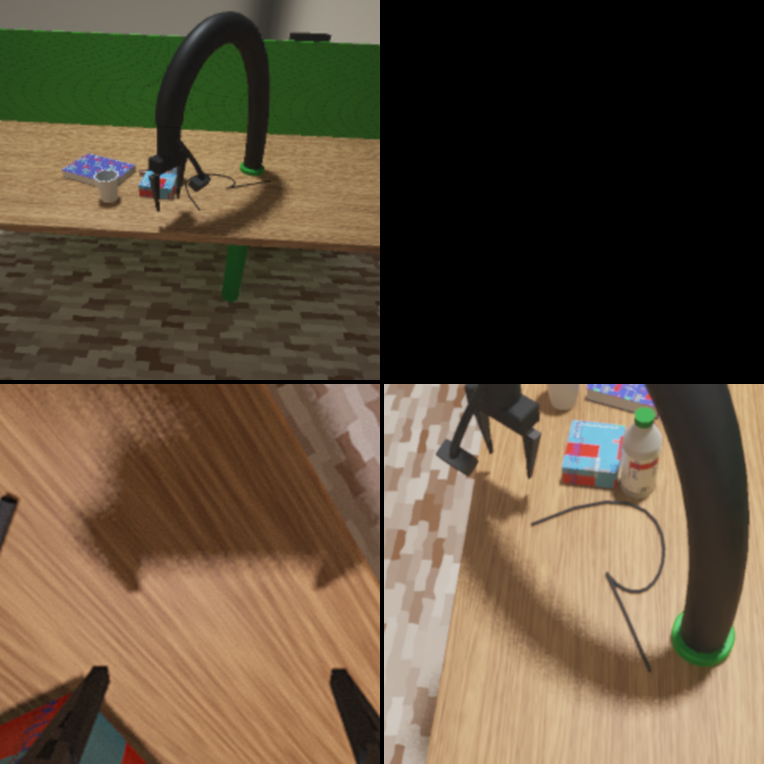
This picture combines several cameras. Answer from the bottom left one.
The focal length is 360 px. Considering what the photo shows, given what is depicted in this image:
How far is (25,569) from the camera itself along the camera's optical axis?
0.550 ft

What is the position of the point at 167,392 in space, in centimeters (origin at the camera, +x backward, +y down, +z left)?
(-12.9, -6.7, 0.8)

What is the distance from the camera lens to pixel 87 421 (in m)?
0.136

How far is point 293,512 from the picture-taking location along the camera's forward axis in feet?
0.487

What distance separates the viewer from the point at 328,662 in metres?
0.186

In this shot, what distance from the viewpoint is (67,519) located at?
0.155 meters

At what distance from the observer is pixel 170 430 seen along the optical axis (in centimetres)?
13.6

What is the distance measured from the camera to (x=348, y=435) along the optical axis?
31.95 inches

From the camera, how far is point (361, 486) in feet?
2.853

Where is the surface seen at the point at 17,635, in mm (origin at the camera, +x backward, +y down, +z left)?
(-185, 27, 80)

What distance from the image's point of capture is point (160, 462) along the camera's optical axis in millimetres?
142
